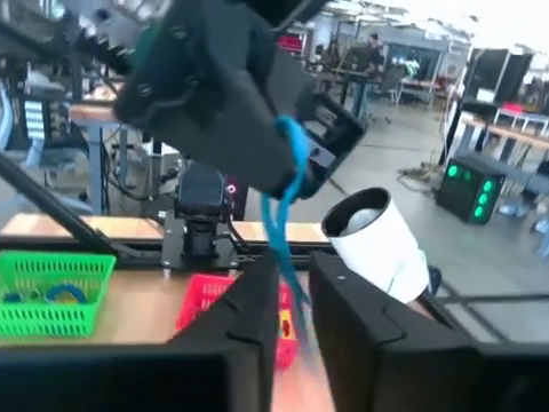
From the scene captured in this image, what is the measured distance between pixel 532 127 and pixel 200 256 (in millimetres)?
3528

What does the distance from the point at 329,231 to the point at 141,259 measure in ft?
1.003

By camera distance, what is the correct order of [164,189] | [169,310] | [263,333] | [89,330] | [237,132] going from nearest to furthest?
1. [263,333]
2. [237,132]
3. [89,330]
4. [169,310]
5. [164,189]

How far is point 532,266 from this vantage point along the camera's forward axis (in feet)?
8.987

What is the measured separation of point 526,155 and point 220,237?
373.3 cm

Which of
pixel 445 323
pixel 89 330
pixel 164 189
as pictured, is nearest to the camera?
pixel 89 330

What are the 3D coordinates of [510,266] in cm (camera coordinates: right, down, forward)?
(170.0, 43.2, 270.9)

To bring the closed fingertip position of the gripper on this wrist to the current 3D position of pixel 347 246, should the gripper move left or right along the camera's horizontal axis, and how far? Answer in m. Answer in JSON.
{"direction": "right", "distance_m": 0.092}

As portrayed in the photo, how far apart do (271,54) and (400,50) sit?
5.409m

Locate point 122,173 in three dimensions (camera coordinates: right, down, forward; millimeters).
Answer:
(-1135, -244, 2735)

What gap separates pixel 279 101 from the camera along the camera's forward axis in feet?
0.504

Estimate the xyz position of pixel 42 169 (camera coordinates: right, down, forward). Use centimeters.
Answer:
(-134.1, -20.9, 209.1)

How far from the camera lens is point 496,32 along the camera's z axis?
421.8 cm

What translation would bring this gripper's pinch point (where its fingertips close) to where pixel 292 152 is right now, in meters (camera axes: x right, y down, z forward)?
(-0.002, -0.034, 0.006)

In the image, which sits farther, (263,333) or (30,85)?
(30,85)

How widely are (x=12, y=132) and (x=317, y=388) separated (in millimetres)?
2089

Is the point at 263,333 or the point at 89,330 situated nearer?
the point at 263,333

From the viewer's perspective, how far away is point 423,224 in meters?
3.175

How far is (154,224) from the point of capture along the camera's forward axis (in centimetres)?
73.6

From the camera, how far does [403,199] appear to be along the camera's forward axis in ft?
12.052

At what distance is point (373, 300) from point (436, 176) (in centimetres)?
451.0

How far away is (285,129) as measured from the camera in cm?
12.2

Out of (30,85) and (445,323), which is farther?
(30,85)

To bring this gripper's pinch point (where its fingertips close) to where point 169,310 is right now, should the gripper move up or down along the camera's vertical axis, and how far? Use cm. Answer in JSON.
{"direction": "down", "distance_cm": 13.1}

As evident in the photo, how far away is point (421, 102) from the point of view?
509.0 cm

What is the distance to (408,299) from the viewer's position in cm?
54.3

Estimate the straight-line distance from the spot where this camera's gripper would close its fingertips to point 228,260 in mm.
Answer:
533
